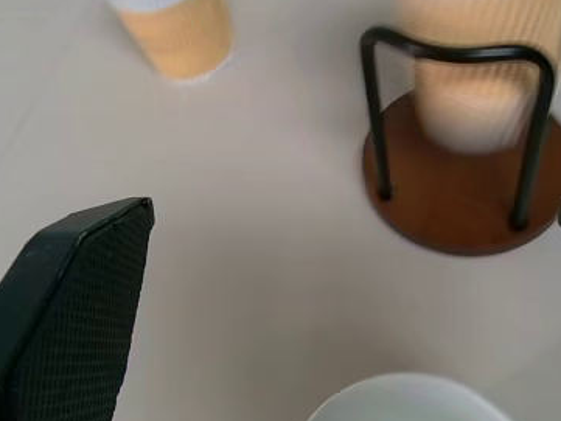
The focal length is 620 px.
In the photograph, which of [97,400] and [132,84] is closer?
[97,400]

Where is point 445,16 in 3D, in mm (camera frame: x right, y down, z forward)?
(60, -71, 219)

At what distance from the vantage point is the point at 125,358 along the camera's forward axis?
0.297 feet

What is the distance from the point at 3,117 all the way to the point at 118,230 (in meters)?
0.361

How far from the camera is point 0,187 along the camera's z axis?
1.225ft

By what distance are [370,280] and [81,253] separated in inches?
8.95

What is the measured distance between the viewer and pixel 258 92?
36.8 cm

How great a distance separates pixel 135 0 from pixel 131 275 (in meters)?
0.263

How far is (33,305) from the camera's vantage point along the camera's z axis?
0.066 meters

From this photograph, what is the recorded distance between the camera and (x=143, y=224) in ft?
0.327

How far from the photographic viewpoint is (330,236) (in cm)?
30.7

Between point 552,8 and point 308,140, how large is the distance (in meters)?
0.154

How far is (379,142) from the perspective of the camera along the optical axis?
274mm

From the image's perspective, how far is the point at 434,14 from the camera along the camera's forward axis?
0.723 ft

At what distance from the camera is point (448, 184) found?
30.0 centimetres

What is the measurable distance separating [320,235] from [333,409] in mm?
133

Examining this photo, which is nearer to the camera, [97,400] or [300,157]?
[97,400]

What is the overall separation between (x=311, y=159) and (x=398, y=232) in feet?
0.214

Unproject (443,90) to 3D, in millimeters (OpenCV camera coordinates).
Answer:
(70, -51, 258)

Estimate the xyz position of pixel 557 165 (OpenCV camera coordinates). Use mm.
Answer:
(132, -22, 288)
